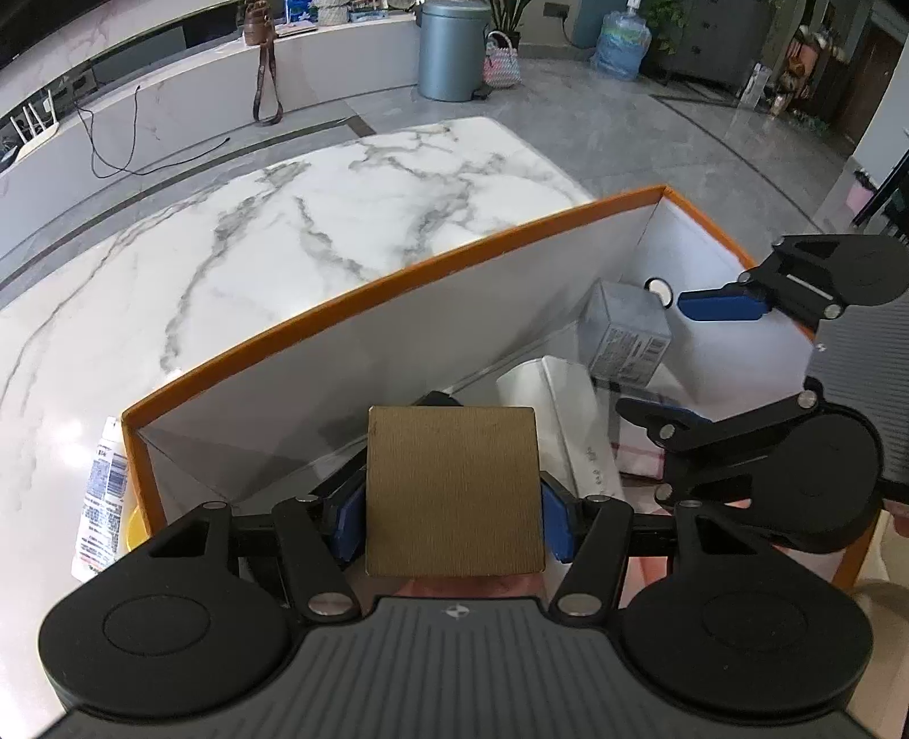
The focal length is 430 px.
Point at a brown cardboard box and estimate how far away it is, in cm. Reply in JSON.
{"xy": [451, 488], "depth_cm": 12.8}
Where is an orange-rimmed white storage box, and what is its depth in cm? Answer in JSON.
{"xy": [399, 278], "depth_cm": 15.1}
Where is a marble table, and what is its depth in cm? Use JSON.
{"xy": [283, 227], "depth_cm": 32.7}
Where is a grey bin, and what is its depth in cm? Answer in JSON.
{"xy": [451, 51], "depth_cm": 115.2}
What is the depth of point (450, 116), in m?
1.260
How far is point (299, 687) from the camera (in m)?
0.041
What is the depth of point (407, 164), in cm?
38.5
